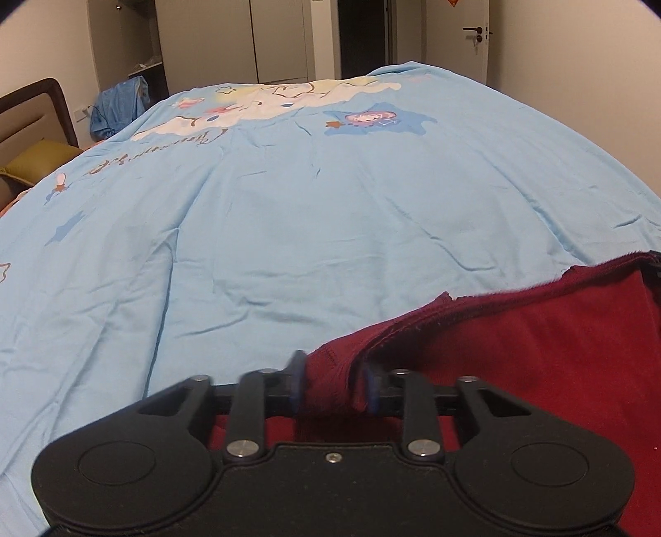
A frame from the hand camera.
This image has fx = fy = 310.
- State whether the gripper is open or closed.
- Partly closed, gripping fabric
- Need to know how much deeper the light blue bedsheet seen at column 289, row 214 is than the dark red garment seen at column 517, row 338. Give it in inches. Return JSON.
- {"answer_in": 6.5}
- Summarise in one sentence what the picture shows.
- A black gripper is holding dark red cloth above a light blue, cartoon-printed bed cover in a bedroom.
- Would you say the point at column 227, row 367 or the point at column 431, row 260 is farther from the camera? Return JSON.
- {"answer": "point at column 431, row 260"}
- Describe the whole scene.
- A black gripper in the foreground holds a piece of dark red fabric over a bed covered in light blue bedding with cartoon prints. Behind the bed are pale cabinets, a doorway and a white door with a dark handle. On the left are part of a headboard, a yellowish cushion and a bundle of blue cloth.
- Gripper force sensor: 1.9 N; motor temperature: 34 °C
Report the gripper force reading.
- 1.9 N
